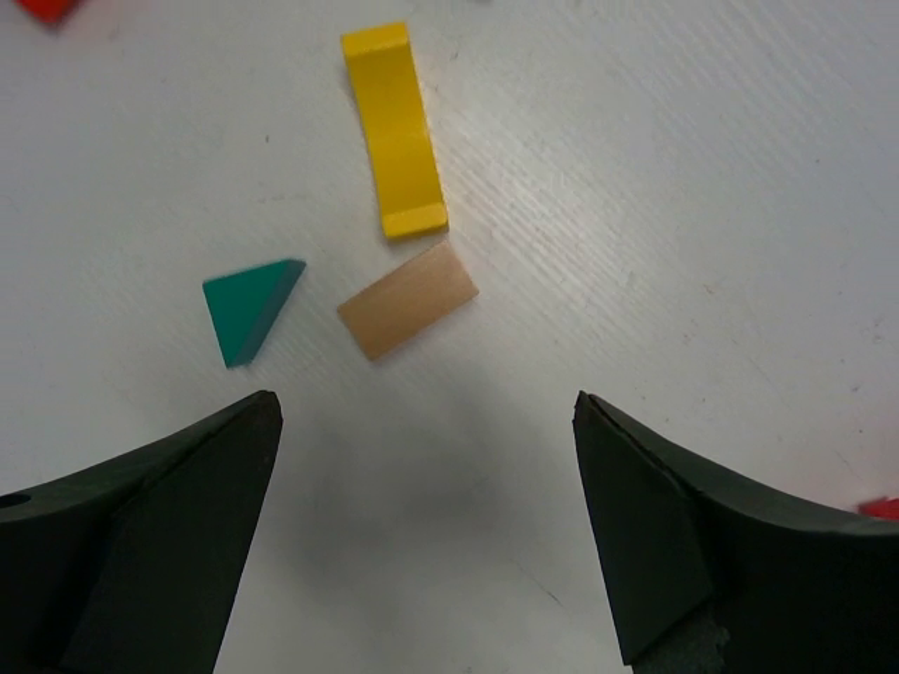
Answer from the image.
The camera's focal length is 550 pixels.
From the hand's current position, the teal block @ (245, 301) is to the left.
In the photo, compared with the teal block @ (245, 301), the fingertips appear lower.
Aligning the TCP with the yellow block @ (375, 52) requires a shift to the left.
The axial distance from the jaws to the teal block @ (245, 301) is 0.061 metres.
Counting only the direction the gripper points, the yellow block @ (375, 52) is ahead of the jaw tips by 0.126 metres.
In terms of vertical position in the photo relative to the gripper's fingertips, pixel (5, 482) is further down.
